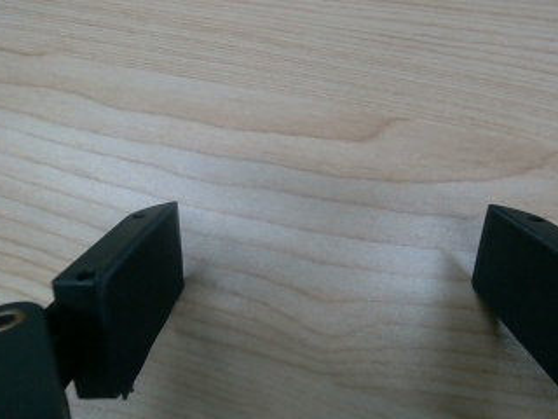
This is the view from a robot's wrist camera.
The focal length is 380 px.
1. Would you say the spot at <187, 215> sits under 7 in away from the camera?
Yes.
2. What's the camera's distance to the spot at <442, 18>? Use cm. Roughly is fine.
15
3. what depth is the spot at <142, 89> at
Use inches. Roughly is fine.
5
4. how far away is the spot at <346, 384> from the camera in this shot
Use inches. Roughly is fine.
4
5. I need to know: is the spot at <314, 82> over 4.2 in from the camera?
Yes.
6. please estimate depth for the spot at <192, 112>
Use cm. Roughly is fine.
13
